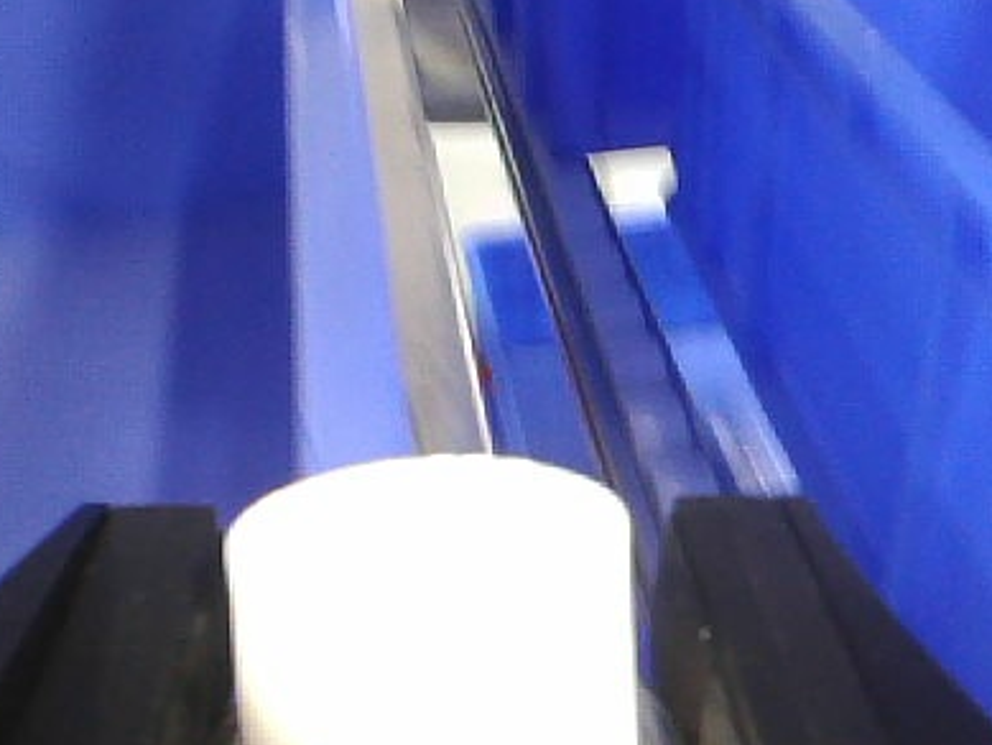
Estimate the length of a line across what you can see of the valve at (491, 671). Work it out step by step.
Physical span ≈ 3.0 cm
Endpoints: (237, 692), (636, 660)
Span in the image = √((636 − 237)² + (692 − 660)²) = 400 px
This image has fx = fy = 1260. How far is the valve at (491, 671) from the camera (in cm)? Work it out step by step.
Depth = focal length × physical span / span in the image = 1260 × 3.0 / 400 = 9.4 cm
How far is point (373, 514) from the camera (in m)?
0.099
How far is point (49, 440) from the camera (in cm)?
46.7
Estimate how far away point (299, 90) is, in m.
0.336
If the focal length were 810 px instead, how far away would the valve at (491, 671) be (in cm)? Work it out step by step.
Depth = focal length × physical span / span in the image = 810 × 3.0 / 400 = 6.1 cm
